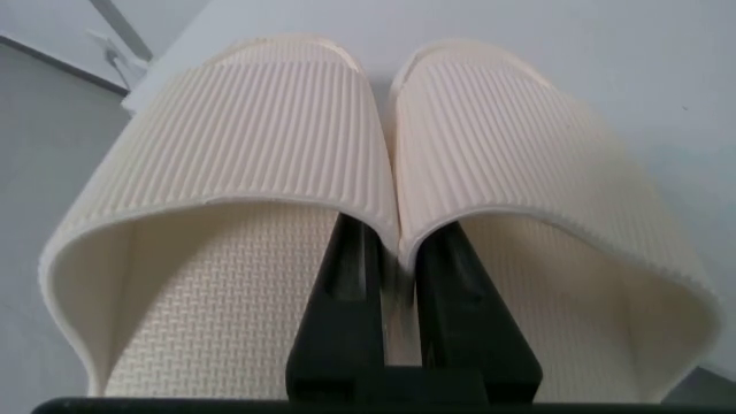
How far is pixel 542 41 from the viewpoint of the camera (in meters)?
0.269

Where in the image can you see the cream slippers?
[276, 150]

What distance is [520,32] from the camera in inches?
10.82
